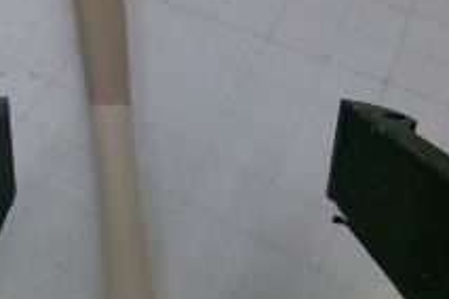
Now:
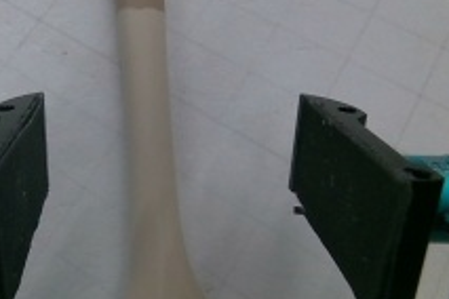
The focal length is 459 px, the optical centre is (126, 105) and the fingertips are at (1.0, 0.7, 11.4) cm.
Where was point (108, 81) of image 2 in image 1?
[84, 169]
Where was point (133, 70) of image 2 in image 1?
[106, 159]
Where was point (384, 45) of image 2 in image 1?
[322, 124]
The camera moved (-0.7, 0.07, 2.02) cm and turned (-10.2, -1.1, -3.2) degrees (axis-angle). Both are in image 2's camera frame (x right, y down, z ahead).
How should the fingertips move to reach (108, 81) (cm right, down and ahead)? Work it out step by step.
In image 1: (84, 169)
Lens distortion: small
Without the rotation = (84, 169) rotated by (10.2, 1.1, 3.2) degrees = (92, 85)
Shift in x = 92 - 108 = -16 px
Pixels from centre = 92 - 126 = -34 px
Depth = (focal length * move right - pixels from centre * move ahead) / shift = (459 * (-0.7) - (-34) * 2.02) / (-16) = (-321.3 - (-68.68)) / (-16) = -252.62 / (-16) = 15.8 cm
Right of the camera = (x - centre x) * depth / focal length = (108 - 126) * 15.8 / 459 = -0.6 cm
Down from the camera = (y - centre y) * depth / focal length = (81 - 105) * 15.8 / 459 = -0.8 cm
From the fingertips = (right, down, depth) - fingertips = (-0.6, -0.8, 15.8) - (1.0, 0.7, 11.4) = (-1.6, -1.5, 4.4) cm
Between the fingers? no
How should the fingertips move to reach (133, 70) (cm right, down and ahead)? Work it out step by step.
In image 1: (106, 159)
Lens distortion: small
Without the rotation = (106, 159) rotated by (10.2, 1.1, 3.2) degrees = (114, 76)
Shift in x = 114 - 133 = -19 px
Pixels from centre = 114 - 126 = -12 px
Depth = (focal length * move right - pixels from centre * move ahead) / shift = (459 * (-0.7) - (-12) * 2.02) / (-19) = (-321.3 - (-24.24)) / (-19) = -297.06 / (-19) = 15.6 cm
Right of the camera = (x - centre x) * depth / focal length = (133 - 126) * 15.6 / 459 = 0.2 cm
Down from the camera = (y - centre y) * depth / focal length = (70 - 105) * 15.6 / 459 = -1.2 cm
From the fingertips = (right, down, depth) - fingertips = (0.2, -1.2, 15.6) - (1.0, 0.7, 11.4) = (-0.8, -1.9, 4.2) cm
Between the fingers? no
